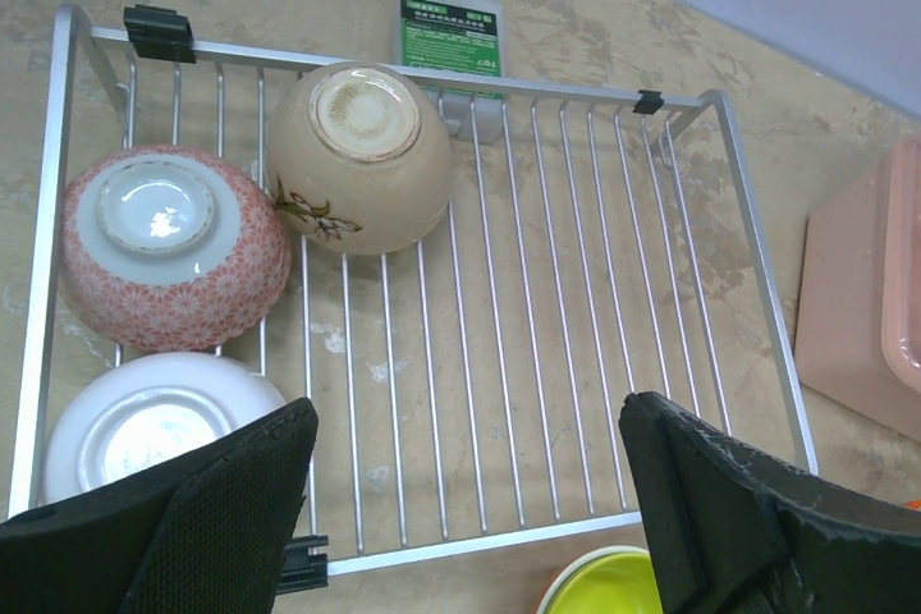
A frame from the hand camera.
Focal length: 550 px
Q1. The smaller white bowl seen at column 165, row 403 — depth? A rough figure will do. Reply in plain English.
A1. Somewhere near 239 mm.

Q2. Are my fingertips within 350 mm of the rack seen at column 466, row 346? Write 1 for yes and 0 for no.
A2. 1

Q3. Give me the side offset to the smaller white bowl seen at column 165, row 403, measured from the fingertips. A rough figure will do. Reply in plain English.
A3. I'd say 142 mm left.

